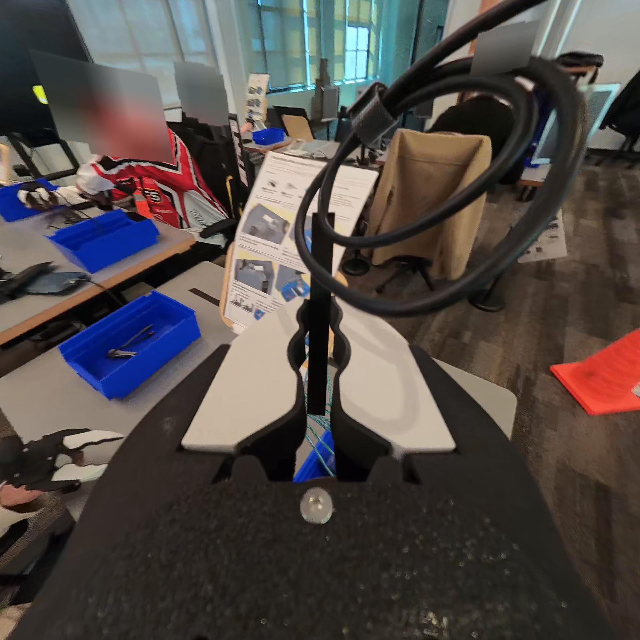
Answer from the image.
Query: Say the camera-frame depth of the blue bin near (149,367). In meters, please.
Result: 0.73 m
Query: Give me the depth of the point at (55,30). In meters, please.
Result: 2.70 m
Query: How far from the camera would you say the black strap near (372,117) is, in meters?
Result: 0.09 m
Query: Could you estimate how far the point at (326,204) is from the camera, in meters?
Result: 0.11 m
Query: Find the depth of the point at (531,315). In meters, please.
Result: 1.90 m
